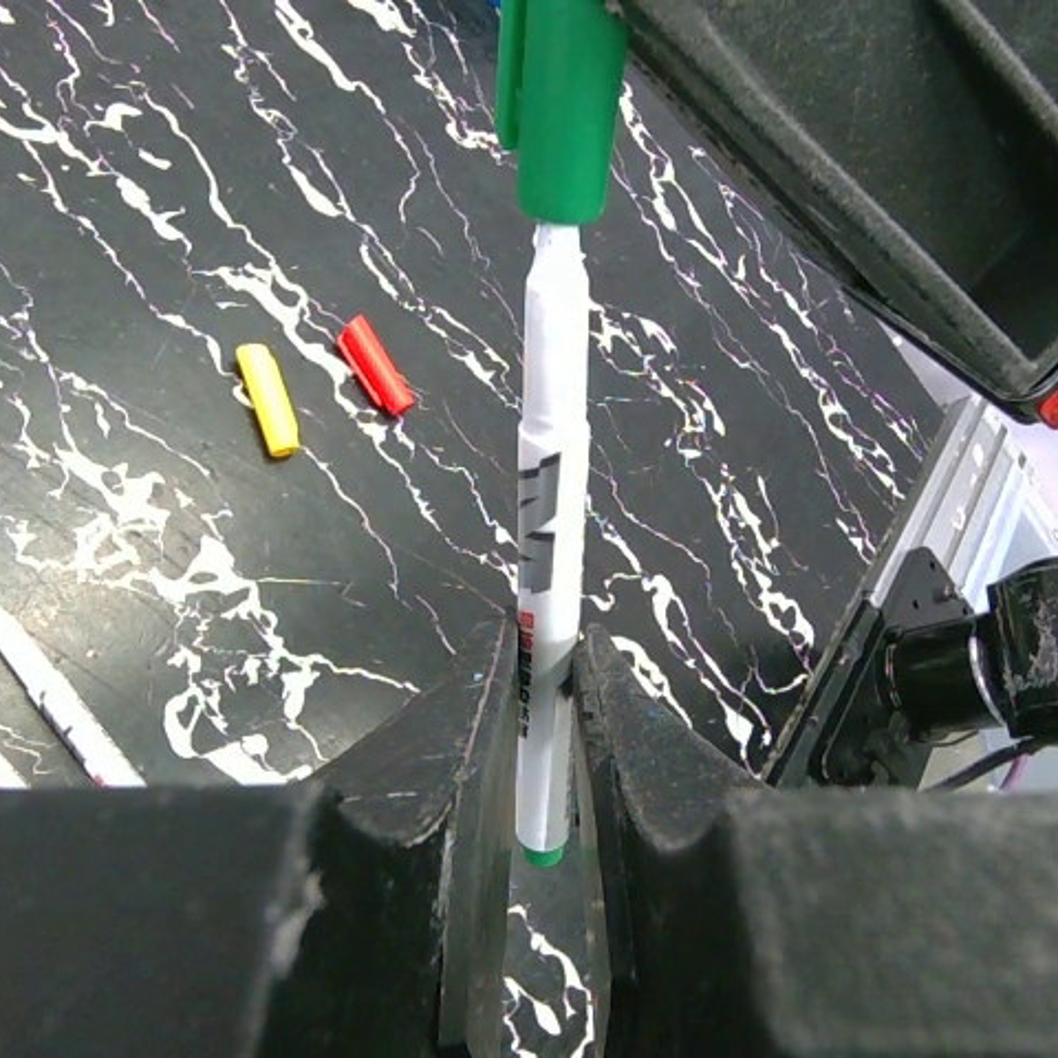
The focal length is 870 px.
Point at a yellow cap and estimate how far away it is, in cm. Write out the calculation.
Position in the image: (254, 358)
Edge pixels: (251, 344), (289, 455)
Span in pixels = √((289 − 251)² + (455 − 344)²) = 117 px
True span ≈ 4.4 cm
Distance = focal length × true span / span in pixels = 870 × 4.4 / 117 = 32.7 cm
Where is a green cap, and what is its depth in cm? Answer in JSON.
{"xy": [558, 45], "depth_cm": 9.0}
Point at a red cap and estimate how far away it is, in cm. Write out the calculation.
Position in the image: (358, 342)
Edge pixels: (346, 325), (403, 411)
Span in pixels = √((403 − 346)² + (411 − 325)²) = 103 px
True span ≈ 4.1 cm
Distance = focal length × true span / span in pixels = 870 × 4.1 / 103 = 34.6 cm
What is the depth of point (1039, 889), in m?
0.032
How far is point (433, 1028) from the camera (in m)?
0.072
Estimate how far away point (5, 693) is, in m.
0.251
